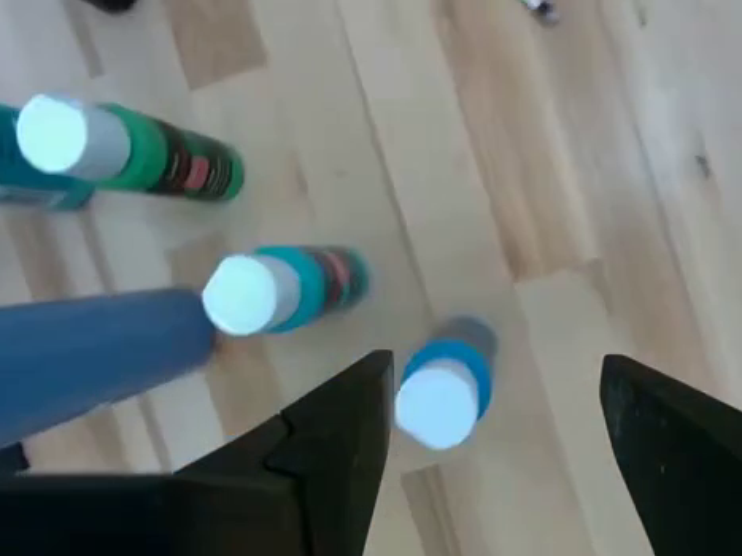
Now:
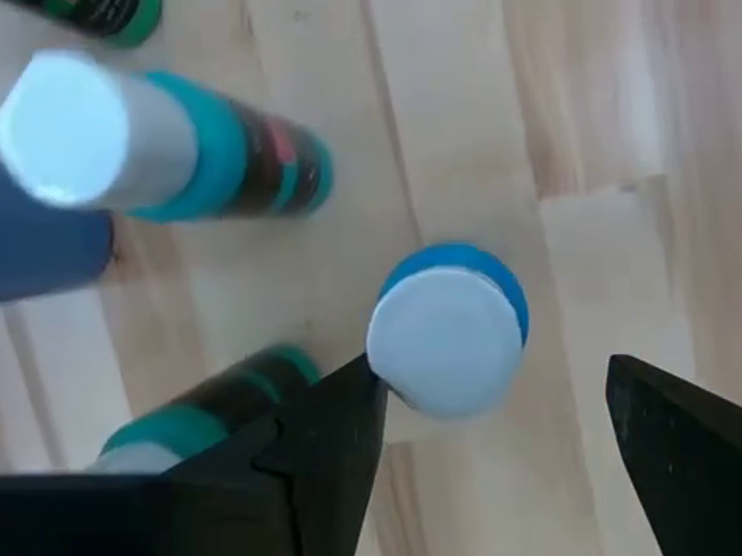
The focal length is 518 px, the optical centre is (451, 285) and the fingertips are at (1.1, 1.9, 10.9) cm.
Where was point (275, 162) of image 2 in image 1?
[339, 283]
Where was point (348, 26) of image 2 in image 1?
[373, 177]
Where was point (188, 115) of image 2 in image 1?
[295, 271]
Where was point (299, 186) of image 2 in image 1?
[350, 292]
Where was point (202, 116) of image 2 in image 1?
[301, 269]
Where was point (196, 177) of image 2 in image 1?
[300, 305]
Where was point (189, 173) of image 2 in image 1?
[297, 304]
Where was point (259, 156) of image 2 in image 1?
[331, 283]
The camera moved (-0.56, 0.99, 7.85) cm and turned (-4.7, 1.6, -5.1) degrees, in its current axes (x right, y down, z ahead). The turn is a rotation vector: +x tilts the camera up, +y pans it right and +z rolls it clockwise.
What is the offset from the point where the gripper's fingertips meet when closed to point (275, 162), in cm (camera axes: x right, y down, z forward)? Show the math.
Match in image 1: (339, 283)
Lens distortion: small
Corrected for the turn = (339, 283) rotated by (4.7, -1.6, 5.1) degrees = (326, 230)
Parallax in y = 230 − 162 = 68 px
Pixels from centre = 230 − 285 = -55 px
Depth = (focal length × move down − pixels from centre × move ahead) ÷ parallax = (518 × 0.99 − (-55) × 7.85) ÷ 68 = (512.82 − (-431.75)) ÷ 68 = 944.57 ÷ 68 = 13.9 cm
Right of the camera = (x − centre x) × depth ÷ focal length = (275 − 451) × 13.9 ÷ 518 = -4.7 cm
Down from the camera = (y − centre y) × depth ÷ focal length = (162 − 285) × 13.9 ÷ 518 = -3.3 cm
From the fingertips = (right, down, depth) − fingertips = (-4.7, -3.3, 13.9) − (1.1, 1.9, 10.9) = (-5.8, -5.2, 3.0) cm
Between the fingers? no
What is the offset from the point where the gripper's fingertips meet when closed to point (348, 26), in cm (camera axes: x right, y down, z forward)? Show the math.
Match in image 1: (373, 177)
Lens distortion: small
Corrected for the turn = (373, 177) rotated by (4.7, -1.6, 5.1) degrees = (368, 124)
Parallax in y = 124 − 26 = 98 px
Pixels from centre = 124 − 285 = -161 px
Depth = (focal length × move down − pixels from centre × move ahead) ÷ parallax = (518 × 0.99 − (-161) × 7.85) ÷ 98 = (512.82 − (-1263.85)) ÷ 98 = 1776.67 ÷ 98 = 18.1 cm
Right of the camera = (x − centre x) × depth ÷ focal length = (348 − 451) × 18.1 ÷ 518 = -3.6 cm
Down from the camera = (y − centre y) × depth ÷ focal length = (26 − 285) × 18.1 ÷ 518 = -9.1 cm
From the fingertips = (right, down, depth) − fingertips = (-3.6, -9.1, 18.1) − (1.1, 1.9, 10.9) = (-4.7, -11.0, 7.2) cm
Between the fingers? no
